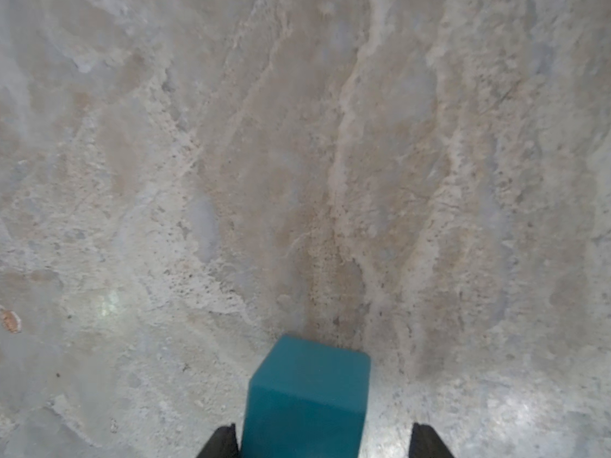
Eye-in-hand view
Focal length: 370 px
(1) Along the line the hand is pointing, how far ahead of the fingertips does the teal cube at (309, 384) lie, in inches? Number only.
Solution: 0.3
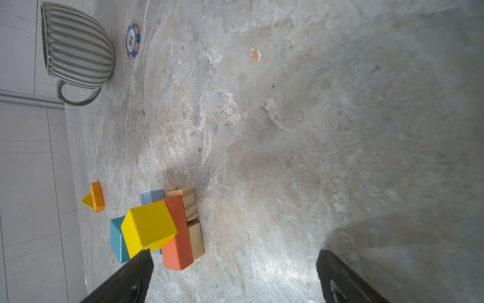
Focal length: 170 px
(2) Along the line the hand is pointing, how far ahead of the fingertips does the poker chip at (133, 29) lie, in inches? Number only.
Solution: 8.7
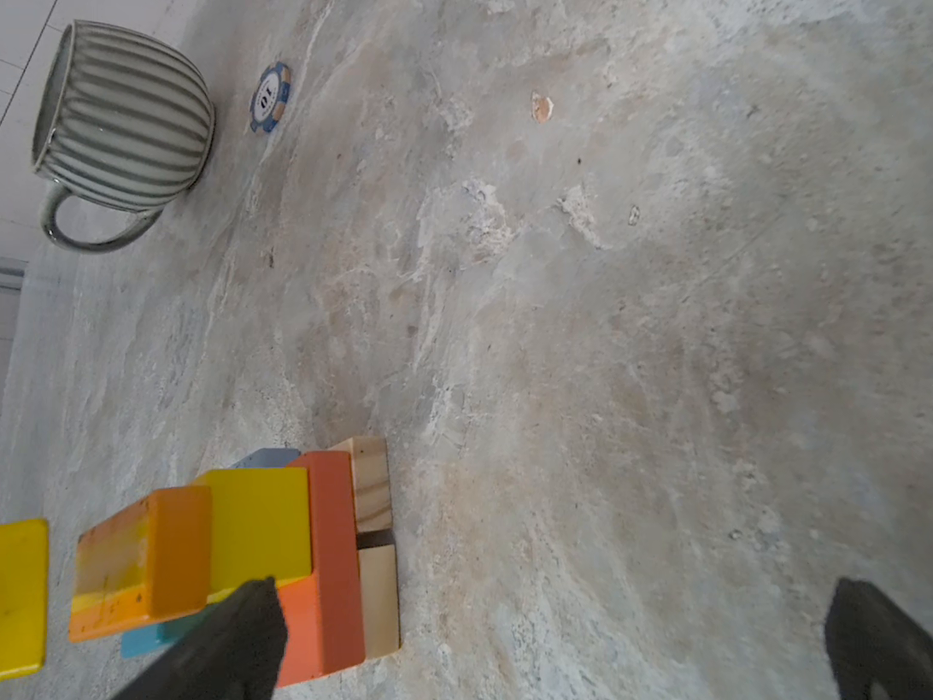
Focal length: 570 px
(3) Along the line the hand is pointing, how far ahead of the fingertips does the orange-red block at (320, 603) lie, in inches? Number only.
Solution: 2.0
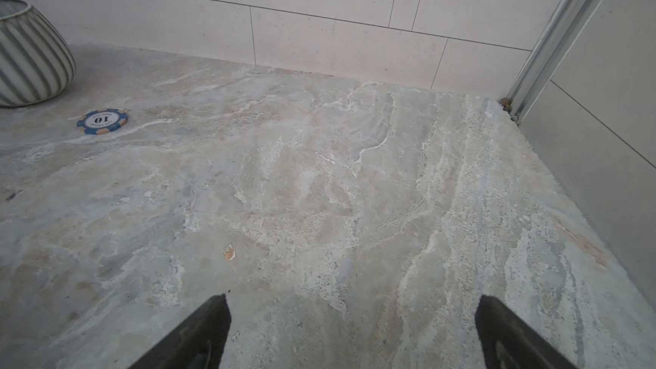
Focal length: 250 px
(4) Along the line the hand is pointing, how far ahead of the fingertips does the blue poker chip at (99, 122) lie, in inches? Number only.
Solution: 7.8
